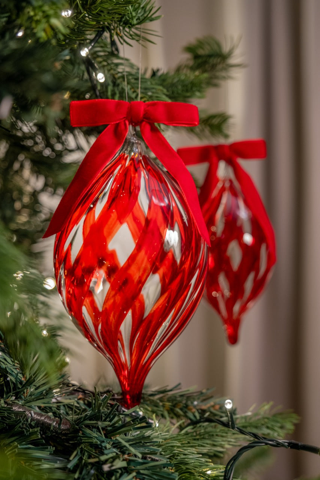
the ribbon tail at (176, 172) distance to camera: 31.7 centimeters
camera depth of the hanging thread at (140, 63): 33.3 centimeters
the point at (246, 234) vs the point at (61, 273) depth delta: 18.6 centimeters
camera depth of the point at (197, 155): 46.8 centimeters
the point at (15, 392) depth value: 29.5 centimeters
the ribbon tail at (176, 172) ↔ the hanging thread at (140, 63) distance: 6.6 centimeters
